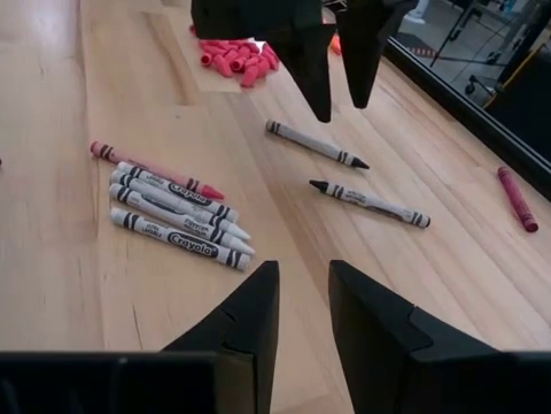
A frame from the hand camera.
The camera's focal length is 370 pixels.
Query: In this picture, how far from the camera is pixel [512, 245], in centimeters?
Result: 28.6 cm, roughly.
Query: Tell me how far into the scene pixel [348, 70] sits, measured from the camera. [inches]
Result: The camera is 11.5 in from pixel [348, 70].
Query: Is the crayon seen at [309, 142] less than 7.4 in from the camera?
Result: no
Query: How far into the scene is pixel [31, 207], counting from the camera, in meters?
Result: It's roughly 0.198 m from the lens.
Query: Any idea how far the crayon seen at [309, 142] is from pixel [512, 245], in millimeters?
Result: It's about 178 mm.
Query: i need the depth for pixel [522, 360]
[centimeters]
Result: It's about 3.8 cm away.
